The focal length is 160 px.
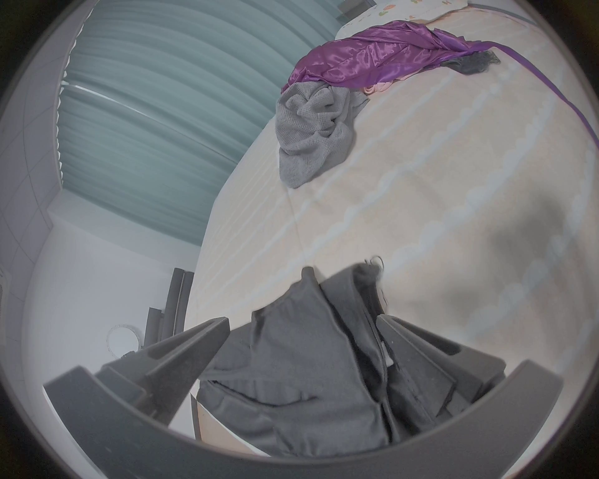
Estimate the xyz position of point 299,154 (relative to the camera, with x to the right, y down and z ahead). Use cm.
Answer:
(-0.1, -14.6, 25.5)

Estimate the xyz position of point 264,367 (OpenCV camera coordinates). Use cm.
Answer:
(-4.9, 17.7, 18.7)

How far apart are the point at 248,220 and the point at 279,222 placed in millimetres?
186

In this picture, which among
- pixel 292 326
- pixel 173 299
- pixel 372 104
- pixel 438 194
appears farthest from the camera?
pixel 173 299

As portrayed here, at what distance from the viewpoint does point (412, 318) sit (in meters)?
0.106

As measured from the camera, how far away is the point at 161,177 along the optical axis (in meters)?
1.339

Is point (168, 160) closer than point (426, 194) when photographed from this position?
No

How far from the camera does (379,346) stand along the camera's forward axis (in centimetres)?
10.9

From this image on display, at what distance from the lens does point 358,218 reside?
0.177 meters

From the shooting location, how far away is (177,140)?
3.683 ft

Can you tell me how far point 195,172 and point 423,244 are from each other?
6.177 feet

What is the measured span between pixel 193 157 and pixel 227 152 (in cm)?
35.7

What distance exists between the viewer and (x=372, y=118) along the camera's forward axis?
0.693 feet

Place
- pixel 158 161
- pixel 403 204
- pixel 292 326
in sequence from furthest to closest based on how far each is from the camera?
pixel 158 161
pixel 292 326
pixel 403 204

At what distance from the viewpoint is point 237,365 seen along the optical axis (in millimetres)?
239

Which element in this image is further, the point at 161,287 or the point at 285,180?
the point at 161,287

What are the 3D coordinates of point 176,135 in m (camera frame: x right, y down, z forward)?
(-1.123, -0.948, 1.085)

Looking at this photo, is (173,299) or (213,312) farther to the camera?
(173,299)

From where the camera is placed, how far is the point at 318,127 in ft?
0.715

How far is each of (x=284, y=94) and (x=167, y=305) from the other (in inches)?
101.35

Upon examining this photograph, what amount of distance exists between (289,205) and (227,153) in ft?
4.706

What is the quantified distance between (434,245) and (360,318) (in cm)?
8.7

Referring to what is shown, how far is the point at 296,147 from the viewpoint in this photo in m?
0.239
